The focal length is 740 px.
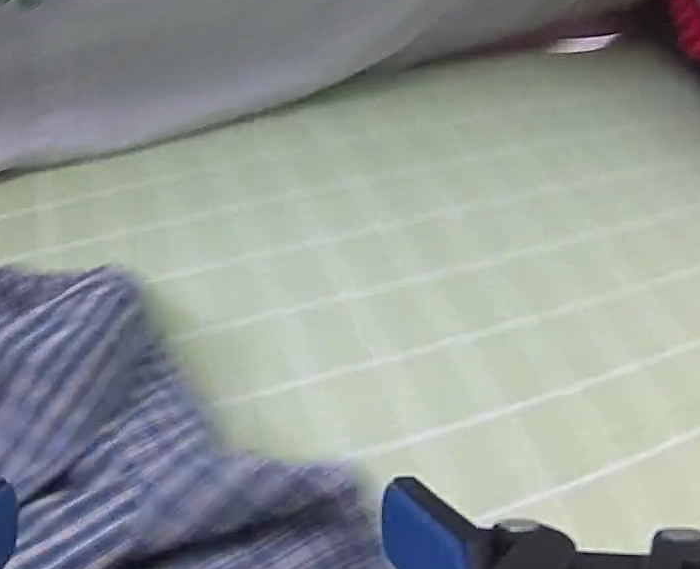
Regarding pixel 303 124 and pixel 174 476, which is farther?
pixel 303 124

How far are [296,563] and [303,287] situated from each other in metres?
0.171

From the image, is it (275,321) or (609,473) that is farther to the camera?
(275,321)

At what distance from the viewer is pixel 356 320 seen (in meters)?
0.377

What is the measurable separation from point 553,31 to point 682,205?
0.211 m

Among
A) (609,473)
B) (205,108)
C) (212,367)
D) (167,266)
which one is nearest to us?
(609,473)

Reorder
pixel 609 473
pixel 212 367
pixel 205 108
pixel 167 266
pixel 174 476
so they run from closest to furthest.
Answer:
pixel 174 476, pixel 609 473, pixel 212 367, pixel 167 266, pixel 205 108

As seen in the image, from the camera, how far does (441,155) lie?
486 mm

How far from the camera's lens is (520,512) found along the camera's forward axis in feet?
0.983

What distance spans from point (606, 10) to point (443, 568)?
59.9 centimetres

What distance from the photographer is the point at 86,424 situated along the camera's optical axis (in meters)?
0.271

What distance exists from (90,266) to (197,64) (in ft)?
0.537

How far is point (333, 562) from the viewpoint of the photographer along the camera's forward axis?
0.862 ft

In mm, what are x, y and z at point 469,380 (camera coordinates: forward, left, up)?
(351, -57, -45)

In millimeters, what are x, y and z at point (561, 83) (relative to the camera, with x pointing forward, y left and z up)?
(560, -171, 156)

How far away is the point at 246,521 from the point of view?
252 mm

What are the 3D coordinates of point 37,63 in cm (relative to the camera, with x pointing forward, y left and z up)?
(44.1, 19.8, 14.7)

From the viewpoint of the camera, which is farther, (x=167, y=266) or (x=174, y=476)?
(x=167, y=266)

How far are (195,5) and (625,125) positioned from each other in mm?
316

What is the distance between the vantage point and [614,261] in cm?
41.5

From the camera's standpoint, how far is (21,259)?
410 millimetres

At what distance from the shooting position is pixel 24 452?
0.865 feet

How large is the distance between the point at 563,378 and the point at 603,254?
10.1 cm
